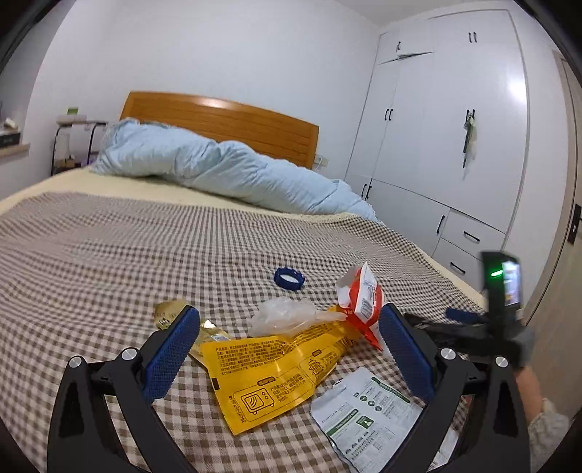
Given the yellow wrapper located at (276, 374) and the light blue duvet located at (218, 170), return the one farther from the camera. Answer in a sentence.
Measured from the camera, the farther of the yellow wrapper located at (276, 374) and the light blue duvet located at (218, 170) is the light blue duvet.
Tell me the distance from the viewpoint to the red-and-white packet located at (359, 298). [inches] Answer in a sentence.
Looking through the camera, the red-and-white packet located at (359, 298) is about 11 inches away.
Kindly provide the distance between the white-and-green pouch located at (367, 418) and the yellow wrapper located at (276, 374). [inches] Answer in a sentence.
The white-and-green pouch located at (367, 418) and the yellow wrapper located at (276, 374) sit about 4 inches from each other.
